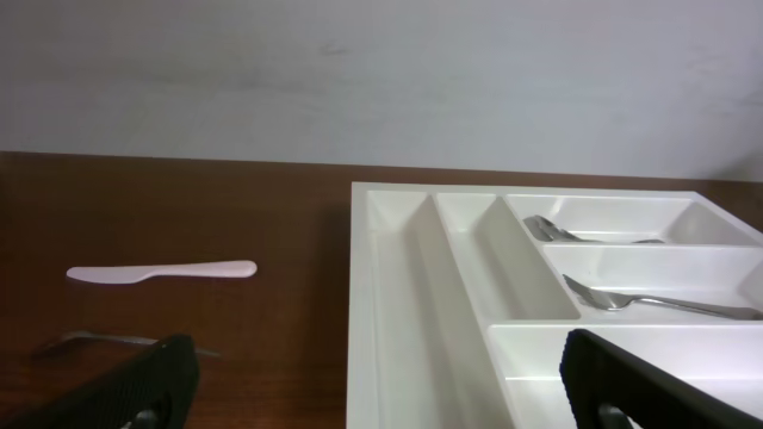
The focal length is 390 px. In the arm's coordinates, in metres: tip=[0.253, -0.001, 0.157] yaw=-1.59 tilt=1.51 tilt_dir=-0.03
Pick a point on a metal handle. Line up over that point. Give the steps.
Metal handle: pixel (743, 311)
Spot straight below the gripper: below the image
Offset right in the image ≈ 0.360 m
Offset up in the image ≈ 0.208 m
Image right, in the arm's axes = (cos(yaw), sin(yaw)) = (cos(-1.59), sin(-1.59)) = (-0.019, -1.000)
Image up, in the arm's axes = (-sin(yaw), cos(yaw)) = (1.000, -0.019)
Move = offset right × image right + offset up × image up = 0.360 × (-0.019, -1.000) + 0.208 × (1.000, -0.019) = (0.201, -0.364) m
Target = tip + move = (0.253, -0.001) + (0.201, -0.364) = (0.454, -0.365) m
Distance to move = √(0.201² + (-0.364)²) = 0.416 m
Lined up before the move (within 0.02 m)? 0.416 ≥ 0.02, so no
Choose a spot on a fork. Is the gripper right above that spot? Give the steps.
Fork: pixel (605, 299)
Spot straight below the gripper: below the image
Offset right in the image ≈ 0.226 m
Offset up in the image ≈ 0.214 m
Image right, in the arm's axes = (cos(yaw), sin(yaw)) = (cos(-1.59), sin(-1.59)) = (-0.019, -1.000)
Image up, in the arm's axes = (-sin(yaw), cos(yaw)) = (1.000, -0.019)
Move = offset right × image right + offset up × image up = 0.226 × (-0.019, -1.000) + 0.214 × (1.000, -0.019) = (0.210, -0.230) m
Target = tip + move = (0.253, -0.001) + (0.210, -0.230) = (0.463, -0.231) m
Distance to move = √(0.210² + (-0.230)²) = 0.311 m
Lined up (within 0.02 m)? 0.311 ≥ 0.02, so no
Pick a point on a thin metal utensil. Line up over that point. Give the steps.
Thin metal utensil: pixel (557, 232)
Spot straight below the gripper: below the image
Offset right in the image ≈ 0.216 m
Offset up in the image ≈ 0.315 m
Image right, in the arm's axes = (cos(yaw), sin(yaw)) = (cos(-1.59), sin(-1.59)) = (-0.019, -1.000)
Image up, in the arm's axes = (-sin(yaw), cos(yaw)) = (1.000, -0.019)
Move = offset right × image right + offset up × image up = 0.216 × (-0.019, -1.000) + 0.315 × (1.000, -0.019) = (0.311, -0.222) m
Target = tip + move = (0.253, -0.001) + (0.311, -0.222) = (0.564, -0.223) m
Distance to move = √(0.311² + (-0.222)²) = 0.382 m
Lined up before the move (within 0.02 m)? 0.382 ≥ 0.02, so no
